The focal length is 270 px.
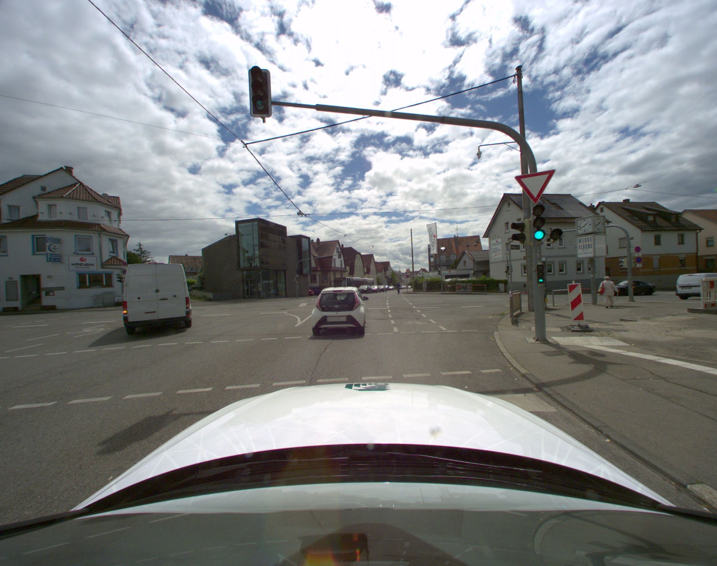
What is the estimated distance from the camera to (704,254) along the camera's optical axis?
128 feet

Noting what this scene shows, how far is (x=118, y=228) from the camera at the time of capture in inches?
1206

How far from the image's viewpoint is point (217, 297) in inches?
1309

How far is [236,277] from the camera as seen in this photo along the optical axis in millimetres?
34349

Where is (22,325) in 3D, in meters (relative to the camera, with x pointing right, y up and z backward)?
(-17.71, -2.27, -13.94)

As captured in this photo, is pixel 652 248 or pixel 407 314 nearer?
pixel 407 314

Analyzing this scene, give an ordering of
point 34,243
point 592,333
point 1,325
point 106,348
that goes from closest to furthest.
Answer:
point 592,333
point 106,348
point 1,325
point 34,243

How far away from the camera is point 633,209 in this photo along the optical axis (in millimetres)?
35887

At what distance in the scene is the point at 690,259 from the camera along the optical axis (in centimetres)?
3478

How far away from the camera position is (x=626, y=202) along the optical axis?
38.3 meters

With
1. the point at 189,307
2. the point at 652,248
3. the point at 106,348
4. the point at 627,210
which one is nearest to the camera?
the point at 106,348

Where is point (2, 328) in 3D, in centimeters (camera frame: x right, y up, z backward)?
(-1781, -229, -1324)

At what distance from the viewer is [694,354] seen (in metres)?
4.60

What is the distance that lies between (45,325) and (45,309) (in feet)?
52.0

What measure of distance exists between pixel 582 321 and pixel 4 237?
42655mm

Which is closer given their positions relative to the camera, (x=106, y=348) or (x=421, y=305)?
(x=106, y=348)

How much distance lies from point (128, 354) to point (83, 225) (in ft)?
94.9

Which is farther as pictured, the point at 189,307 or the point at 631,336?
the point at 189,307

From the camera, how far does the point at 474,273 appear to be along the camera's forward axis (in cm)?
4562

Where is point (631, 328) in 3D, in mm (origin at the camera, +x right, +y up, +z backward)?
(7061, -1225, -7080)

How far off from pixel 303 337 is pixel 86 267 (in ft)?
99.2

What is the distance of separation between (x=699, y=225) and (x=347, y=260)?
6019 cm

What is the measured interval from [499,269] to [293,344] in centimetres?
3788
